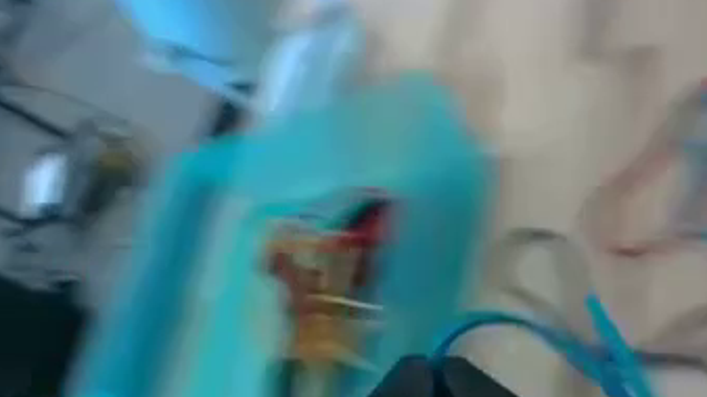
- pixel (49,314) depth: 2.615m
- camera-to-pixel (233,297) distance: 0.478m
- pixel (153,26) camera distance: 0.443m
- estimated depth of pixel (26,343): 2.540m
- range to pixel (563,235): 0.312m
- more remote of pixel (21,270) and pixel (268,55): Pixel (21,270)
